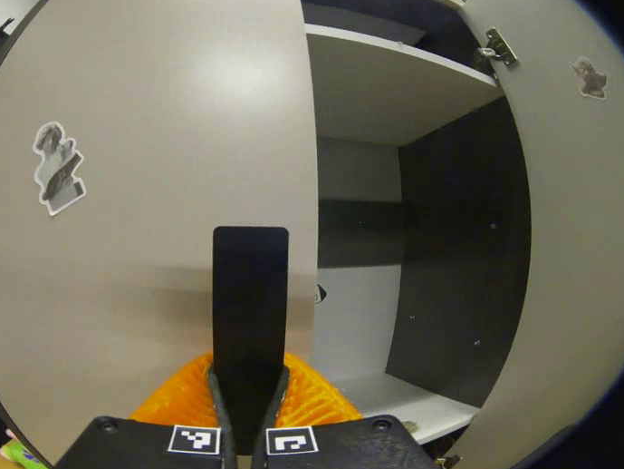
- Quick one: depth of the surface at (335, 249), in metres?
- It's 0.346m away.
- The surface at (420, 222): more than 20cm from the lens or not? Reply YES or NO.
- YES
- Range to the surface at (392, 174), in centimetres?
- I'd estimate 37.2cm.
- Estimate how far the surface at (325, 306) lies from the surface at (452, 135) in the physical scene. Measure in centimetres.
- roughly 26.6cm
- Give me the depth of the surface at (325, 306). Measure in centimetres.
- The depth is 34.2cm.
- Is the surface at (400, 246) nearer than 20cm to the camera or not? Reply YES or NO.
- NO
